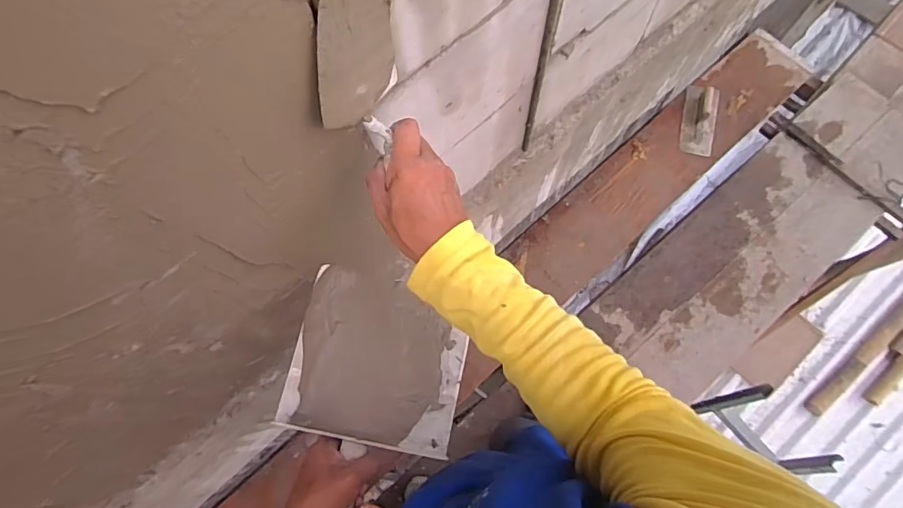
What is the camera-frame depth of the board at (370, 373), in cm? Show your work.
Edges: (295, 344), (461, 380)
Physical size parallel to the image plane ≈ 21.6 cm
Apparent size = sqrt((461 - 295)^2 + (380 - 344)^2) = 170 px
Focal length ≈ 500 px
Distance = focal length * physical size / apparent size = 500 * 21.6 / 170 = 63.5 cm
